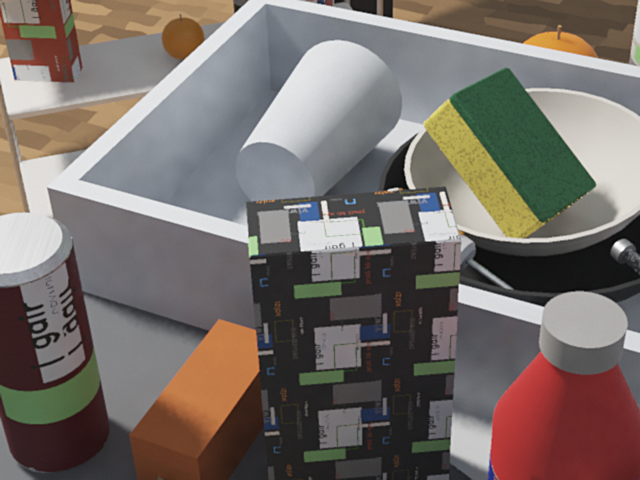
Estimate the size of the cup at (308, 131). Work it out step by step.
Actual span ≈ 12.8 cm
Endpoints: (246, 194), (380, 60)
Apparent span = sqrt((380 - 246)^2 + (194 - 60)^2) = 190 px
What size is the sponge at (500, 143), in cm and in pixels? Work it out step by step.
Actual span ≈ 9.0 cm
Endpoints: (461, 90), (555, 216)
Apparent span = sqrt((555 - 461)^2 + (216 - 90)^2) = 157 px
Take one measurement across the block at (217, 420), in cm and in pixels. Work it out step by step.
Actual span ≈ 5.5 cm
Endpoints: (169, 383), (249, 445)
Apparent span = sqrt((249 - 169)^2 + (445 - 383)^2) = 101 px
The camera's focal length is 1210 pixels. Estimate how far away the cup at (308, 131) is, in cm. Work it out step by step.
Distance from the camera = focal length * actual span / apparent span = 1210 * 12.8 / 190 = 81.5 cm
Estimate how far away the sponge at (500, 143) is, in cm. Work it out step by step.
Distance from the camera = focal length * actual span / apparent span = 1210 * 9.0 / 157 = 69.4 cm
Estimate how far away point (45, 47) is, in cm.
170.0
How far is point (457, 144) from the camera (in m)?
0.701
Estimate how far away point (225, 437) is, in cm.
60.0
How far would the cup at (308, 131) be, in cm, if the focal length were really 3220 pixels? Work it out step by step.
Distance from the camera = focal length * actual span / apparent span = 3220 * 12.8 / 190 = 216.9 cm
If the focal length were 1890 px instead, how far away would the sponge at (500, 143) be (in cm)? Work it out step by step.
Distance from the camera = focal length * actual span / apparent span = 1890 * 9.0 / 157 = 108.3 cm
